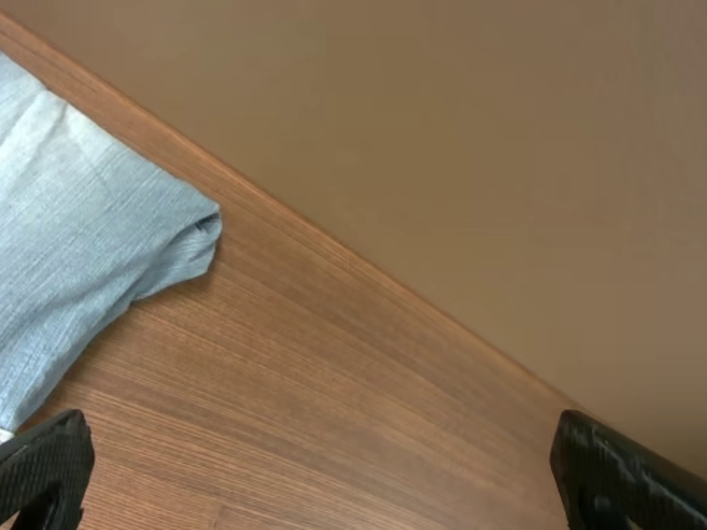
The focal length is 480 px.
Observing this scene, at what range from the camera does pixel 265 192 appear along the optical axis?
1.588 ft

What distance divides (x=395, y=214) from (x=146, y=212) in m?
0.227

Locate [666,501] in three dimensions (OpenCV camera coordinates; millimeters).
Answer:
(43, 32, 67)

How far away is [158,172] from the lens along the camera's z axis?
377 millimetres

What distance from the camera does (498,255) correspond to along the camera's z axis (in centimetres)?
47.6

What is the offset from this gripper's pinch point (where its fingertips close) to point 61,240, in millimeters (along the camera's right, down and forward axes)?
(-186, -50, 208)

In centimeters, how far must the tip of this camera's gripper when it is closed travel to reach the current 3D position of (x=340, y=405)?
35.9

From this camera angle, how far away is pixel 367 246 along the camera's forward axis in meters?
0.516

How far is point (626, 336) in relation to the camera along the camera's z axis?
53.1cm

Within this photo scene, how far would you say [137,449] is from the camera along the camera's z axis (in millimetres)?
321

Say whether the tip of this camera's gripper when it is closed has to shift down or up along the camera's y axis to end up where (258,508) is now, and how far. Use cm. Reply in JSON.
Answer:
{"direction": "down", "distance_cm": 15.1}

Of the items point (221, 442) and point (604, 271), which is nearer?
point (221, 442)

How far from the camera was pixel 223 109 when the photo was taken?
410mm

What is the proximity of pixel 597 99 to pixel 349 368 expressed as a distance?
0.990ft

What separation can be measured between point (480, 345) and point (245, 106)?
15.62 inches

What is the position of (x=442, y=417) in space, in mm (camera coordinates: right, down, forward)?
(94, 163, 515)

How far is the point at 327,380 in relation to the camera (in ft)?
1.452

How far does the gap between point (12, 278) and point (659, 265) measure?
0.503 metres

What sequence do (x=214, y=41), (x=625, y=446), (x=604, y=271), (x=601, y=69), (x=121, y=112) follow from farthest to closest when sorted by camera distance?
(x=604, y=271)
(x=121, y=112)
(x=214, y=41)
(x=601, y=69)
(x=625, y=446)

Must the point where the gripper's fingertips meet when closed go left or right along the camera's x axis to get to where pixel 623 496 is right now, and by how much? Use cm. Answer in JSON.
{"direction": "right", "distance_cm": 4.9}

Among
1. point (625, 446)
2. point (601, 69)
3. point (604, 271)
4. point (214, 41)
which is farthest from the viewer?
point (604, 271)

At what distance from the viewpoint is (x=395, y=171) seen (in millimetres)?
421

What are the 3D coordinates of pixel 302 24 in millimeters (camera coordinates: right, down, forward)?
(-36, -169, 332)

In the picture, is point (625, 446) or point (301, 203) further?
point (301, 203)

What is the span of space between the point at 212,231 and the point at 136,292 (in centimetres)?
7.9

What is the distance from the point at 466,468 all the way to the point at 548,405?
194 millimetres

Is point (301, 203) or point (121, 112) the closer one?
point (121, 112)
